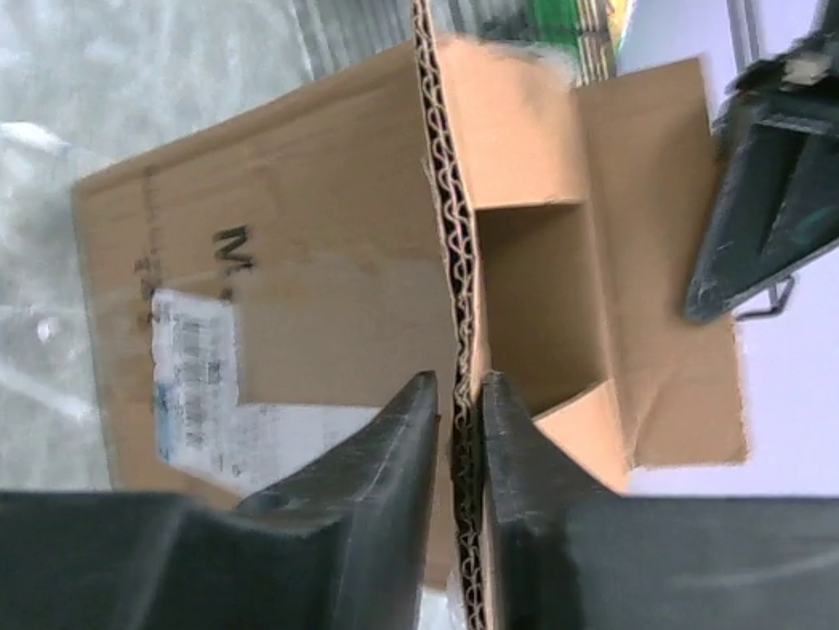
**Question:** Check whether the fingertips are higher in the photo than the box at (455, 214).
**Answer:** No.

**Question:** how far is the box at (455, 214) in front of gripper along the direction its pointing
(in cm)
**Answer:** 2.2 centimetres ahead.

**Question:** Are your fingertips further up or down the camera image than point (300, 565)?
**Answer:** In the camera image, the fingertips appear further up.

